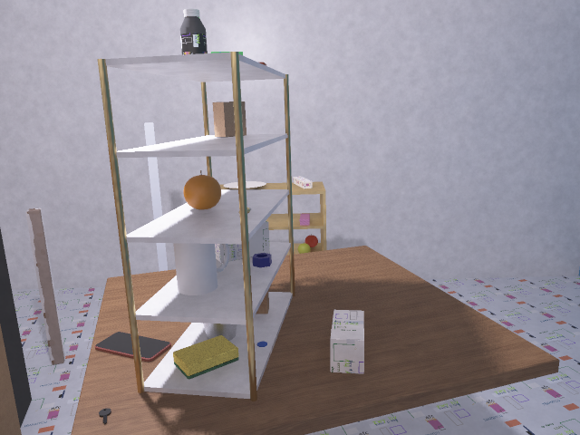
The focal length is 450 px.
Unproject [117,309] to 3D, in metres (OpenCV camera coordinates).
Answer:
(-0.437, 0.233, 1.146)

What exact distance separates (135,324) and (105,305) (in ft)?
1.50

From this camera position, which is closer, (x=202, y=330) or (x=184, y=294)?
(x=184, y=294)

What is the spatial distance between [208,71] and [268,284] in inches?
16.32

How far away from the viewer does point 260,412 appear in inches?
28.96

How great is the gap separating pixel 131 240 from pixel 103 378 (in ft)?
0.98

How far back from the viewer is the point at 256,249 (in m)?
1.06

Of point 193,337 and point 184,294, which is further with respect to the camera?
point 193,337

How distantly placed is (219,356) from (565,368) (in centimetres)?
221.0

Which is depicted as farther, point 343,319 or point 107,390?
point 343,319

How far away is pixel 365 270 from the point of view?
1366 mm

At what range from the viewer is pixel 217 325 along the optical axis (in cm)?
92.9

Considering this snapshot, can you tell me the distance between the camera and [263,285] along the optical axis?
883mm

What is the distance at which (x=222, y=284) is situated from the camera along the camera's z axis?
35.21 inches

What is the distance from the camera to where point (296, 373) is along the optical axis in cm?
84.1

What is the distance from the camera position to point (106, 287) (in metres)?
1.29

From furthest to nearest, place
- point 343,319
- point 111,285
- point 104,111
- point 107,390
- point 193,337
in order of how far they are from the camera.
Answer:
point 111,285
point 193,337
point 343,319
point 107,390
point 104,111

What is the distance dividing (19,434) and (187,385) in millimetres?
949

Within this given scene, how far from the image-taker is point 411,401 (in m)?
0.78

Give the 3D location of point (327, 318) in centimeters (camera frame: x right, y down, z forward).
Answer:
(8.8, 23.6, 106.0)

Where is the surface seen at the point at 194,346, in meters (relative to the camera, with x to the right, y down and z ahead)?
(-0.186, 0.251, 0.879)

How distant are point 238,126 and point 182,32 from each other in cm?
32.2

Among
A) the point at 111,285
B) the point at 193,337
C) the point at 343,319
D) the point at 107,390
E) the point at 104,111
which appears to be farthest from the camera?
the point at 111,285
